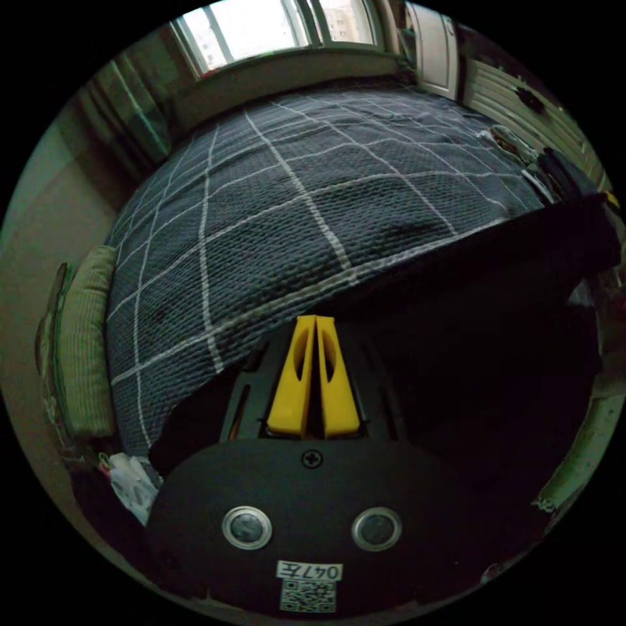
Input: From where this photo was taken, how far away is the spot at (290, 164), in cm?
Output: 31.8 cm.
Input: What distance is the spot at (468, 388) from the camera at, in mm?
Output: 142 mm.
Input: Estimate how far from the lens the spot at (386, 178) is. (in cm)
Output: 27.2 cm.
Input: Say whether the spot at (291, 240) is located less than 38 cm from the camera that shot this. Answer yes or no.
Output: Yes.
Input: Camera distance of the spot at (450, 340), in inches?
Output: 6.4 in.
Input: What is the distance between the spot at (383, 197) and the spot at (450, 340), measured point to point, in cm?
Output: 24.6 cm.
